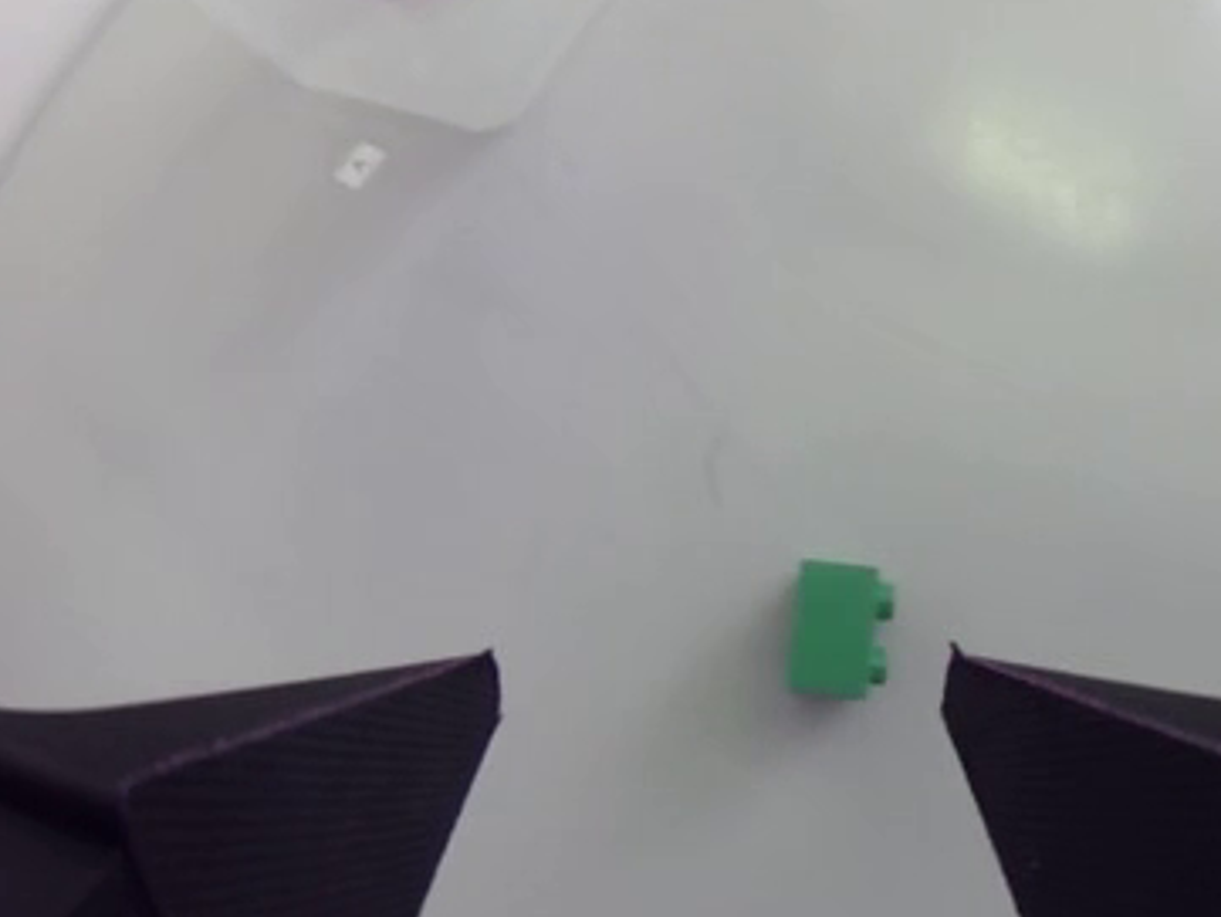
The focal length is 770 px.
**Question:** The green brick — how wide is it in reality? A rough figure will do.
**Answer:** 0.02 m

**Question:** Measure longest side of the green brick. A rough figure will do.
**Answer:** 0.03 m

